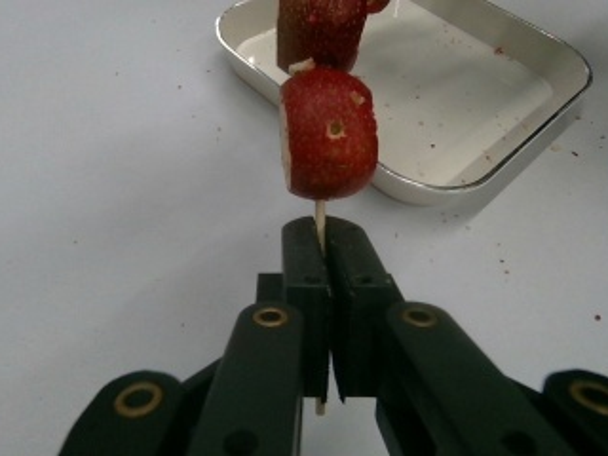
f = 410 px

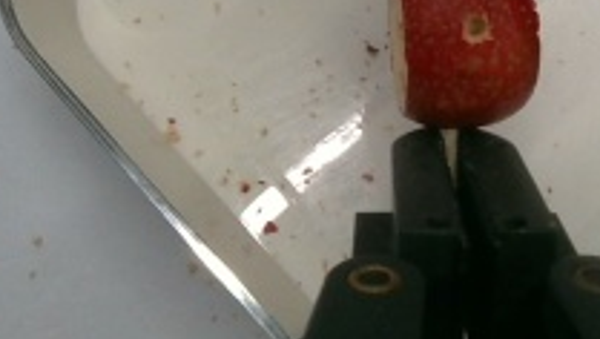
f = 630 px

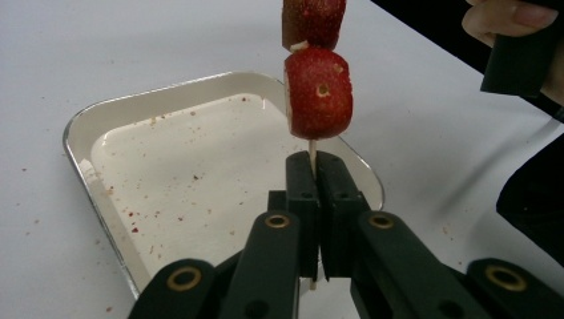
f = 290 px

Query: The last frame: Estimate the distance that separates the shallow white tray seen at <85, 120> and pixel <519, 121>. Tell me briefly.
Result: I get 42.2 centimetres.
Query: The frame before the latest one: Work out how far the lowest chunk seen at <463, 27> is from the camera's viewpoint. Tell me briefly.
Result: 8.3 centimetres, roughly.
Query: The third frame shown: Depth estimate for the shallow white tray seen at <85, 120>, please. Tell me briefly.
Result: I'd estimate 16.6 centimetres.
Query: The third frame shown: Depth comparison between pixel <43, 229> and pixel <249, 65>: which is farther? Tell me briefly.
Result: Pixel <249, 65> is farther.
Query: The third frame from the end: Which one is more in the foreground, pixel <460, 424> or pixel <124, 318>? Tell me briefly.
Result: Looks like pixel <460, 424>.
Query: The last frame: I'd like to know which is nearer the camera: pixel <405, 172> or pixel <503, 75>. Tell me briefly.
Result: The nearer one is pixel <503, 75>.
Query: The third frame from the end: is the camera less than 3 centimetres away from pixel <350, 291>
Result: no
